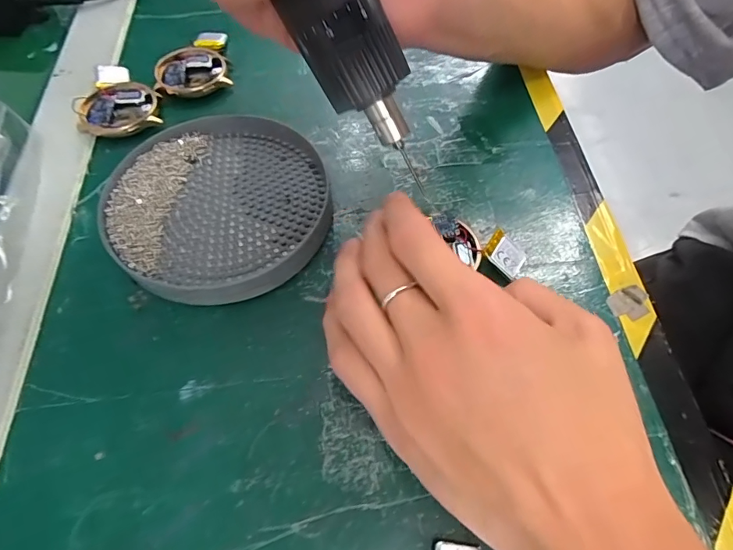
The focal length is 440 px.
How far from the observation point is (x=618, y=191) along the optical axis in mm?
1259

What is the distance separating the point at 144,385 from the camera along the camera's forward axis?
0.204m

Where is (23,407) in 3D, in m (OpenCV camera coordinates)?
(-0.147, 0.057, 0.200)

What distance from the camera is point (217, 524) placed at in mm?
175

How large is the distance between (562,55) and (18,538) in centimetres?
38.3

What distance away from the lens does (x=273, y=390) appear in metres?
0.200

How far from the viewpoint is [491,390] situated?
13.8 cm

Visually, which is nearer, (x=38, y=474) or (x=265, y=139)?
(x=38, y=474)

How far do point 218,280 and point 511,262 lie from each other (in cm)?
14.7

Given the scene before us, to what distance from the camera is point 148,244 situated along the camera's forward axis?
0.748 ft

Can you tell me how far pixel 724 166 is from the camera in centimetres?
112.8

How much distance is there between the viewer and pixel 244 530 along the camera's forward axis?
0.566ft

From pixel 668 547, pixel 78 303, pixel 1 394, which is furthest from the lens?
pixel 78 303

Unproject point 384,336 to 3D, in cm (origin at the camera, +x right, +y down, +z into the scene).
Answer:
(0.7, 2.3, 16.1)

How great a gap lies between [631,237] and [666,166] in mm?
227

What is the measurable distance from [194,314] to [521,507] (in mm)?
167

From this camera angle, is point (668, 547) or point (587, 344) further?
point (587, 344)

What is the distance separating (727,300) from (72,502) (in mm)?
442

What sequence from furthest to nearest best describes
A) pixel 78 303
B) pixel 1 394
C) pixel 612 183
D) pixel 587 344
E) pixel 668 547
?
pixel 612 183 > pixel 78 303 > pixel 1 394 > pixel 587 344 > pixel 668 547

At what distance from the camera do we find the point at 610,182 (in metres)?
1.274

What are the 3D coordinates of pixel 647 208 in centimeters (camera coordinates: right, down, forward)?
(82.9, -19.6, 121.8)

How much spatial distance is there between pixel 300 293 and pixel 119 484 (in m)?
0.108
